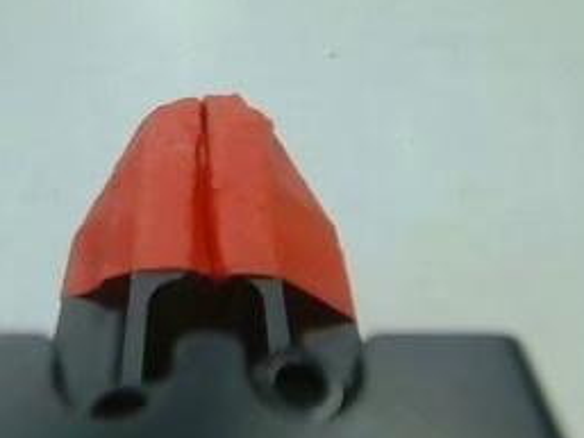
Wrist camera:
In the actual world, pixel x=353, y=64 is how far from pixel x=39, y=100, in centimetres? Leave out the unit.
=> 12.7
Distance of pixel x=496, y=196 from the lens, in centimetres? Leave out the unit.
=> 19.2
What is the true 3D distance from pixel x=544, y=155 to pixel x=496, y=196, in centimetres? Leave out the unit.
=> 2.4
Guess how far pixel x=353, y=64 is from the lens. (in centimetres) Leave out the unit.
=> 25.8
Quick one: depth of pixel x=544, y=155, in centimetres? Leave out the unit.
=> 20.5
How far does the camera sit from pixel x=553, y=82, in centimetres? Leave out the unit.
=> 23.4
